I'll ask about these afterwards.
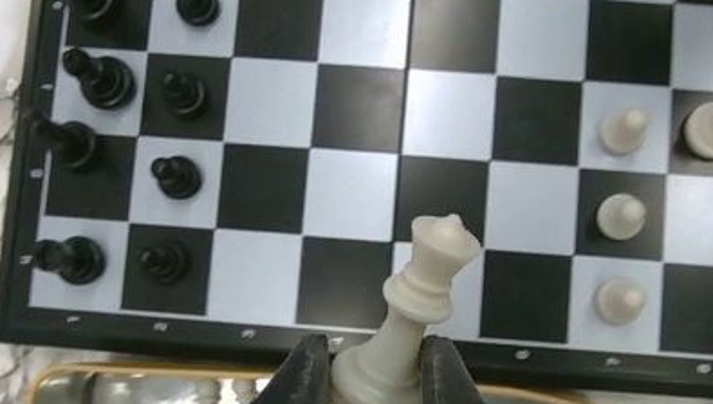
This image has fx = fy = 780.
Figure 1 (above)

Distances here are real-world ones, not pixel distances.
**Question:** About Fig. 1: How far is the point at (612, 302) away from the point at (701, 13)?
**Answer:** 11.1 cm

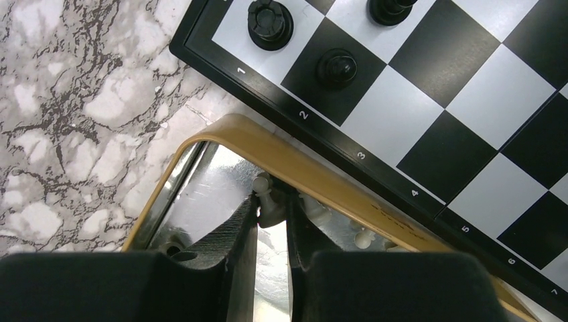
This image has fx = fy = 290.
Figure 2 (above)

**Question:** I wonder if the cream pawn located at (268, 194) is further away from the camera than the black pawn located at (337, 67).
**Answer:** yes

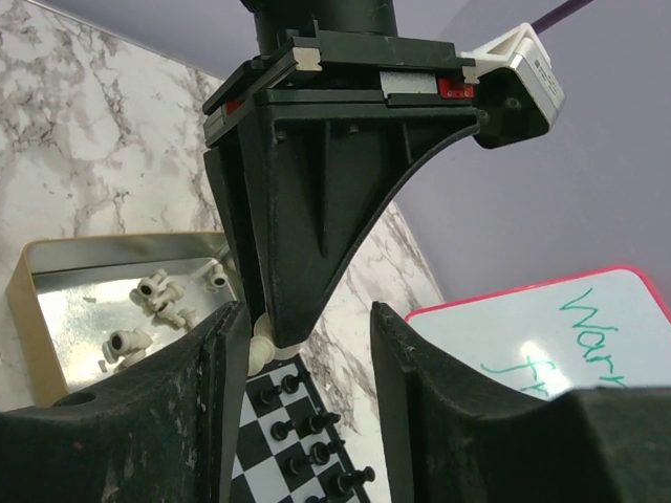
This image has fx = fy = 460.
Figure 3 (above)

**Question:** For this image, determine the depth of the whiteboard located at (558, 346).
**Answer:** 52.3 cm

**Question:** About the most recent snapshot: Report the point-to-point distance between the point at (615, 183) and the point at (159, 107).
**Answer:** 57.7 cm

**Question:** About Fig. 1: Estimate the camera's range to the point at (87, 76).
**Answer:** 27.3 cm

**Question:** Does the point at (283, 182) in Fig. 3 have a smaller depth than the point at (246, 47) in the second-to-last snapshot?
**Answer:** no

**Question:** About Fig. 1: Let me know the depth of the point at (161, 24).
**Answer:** 29.7 cm

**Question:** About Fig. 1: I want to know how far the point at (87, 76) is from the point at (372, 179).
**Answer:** 10.2 cm

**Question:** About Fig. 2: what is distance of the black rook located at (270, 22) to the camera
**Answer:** 9.3 cm

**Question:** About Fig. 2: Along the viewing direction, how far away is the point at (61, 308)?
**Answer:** 3.0 cm

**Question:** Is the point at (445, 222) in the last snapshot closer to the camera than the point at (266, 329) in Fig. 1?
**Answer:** no

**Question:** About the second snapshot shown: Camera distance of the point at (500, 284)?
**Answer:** 14.0 cm

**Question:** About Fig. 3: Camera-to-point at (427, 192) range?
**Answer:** 79.0 cm

